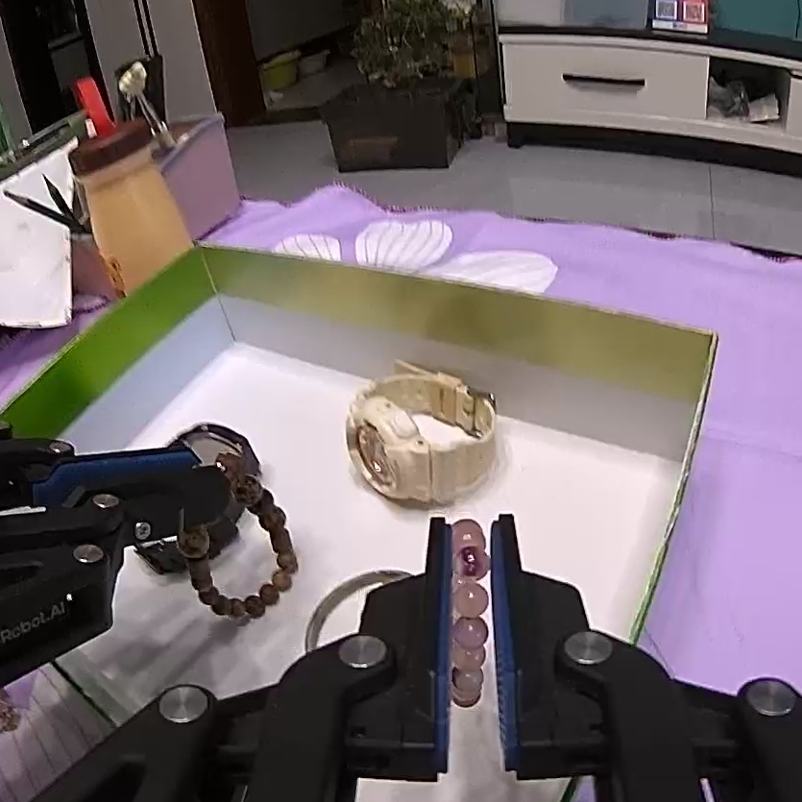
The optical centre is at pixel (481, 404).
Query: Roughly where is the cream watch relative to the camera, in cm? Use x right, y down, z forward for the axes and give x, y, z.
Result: -2.9, 3.1, 22.8
